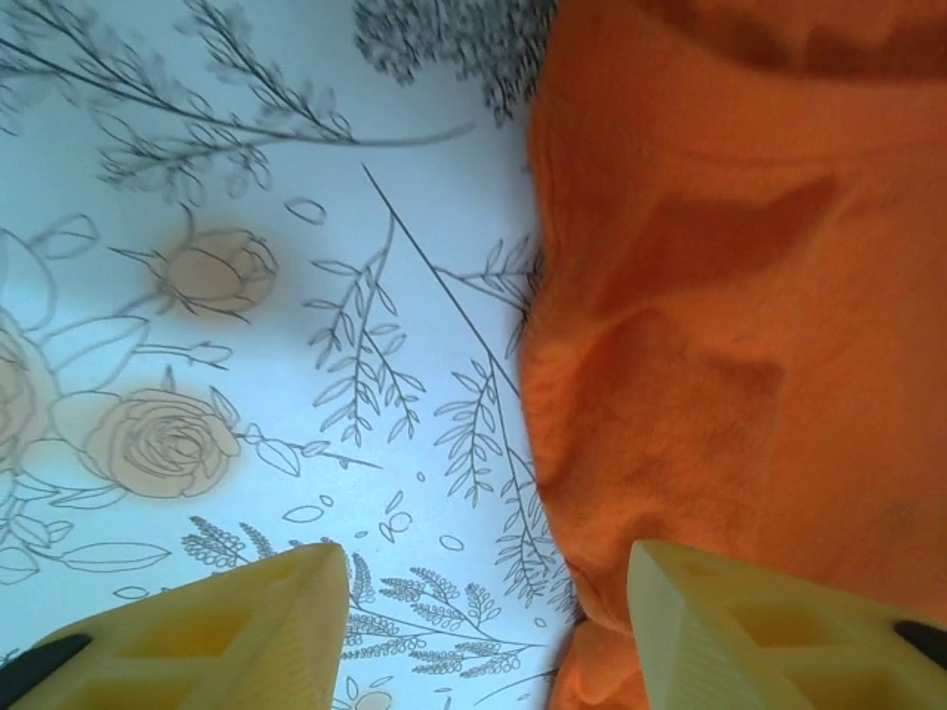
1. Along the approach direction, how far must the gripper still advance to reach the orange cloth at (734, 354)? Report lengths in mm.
44 mm
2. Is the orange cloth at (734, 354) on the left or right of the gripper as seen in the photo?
Right
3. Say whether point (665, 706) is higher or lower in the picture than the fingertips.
Lower
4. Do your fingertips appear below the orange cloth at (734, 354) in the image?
Yes
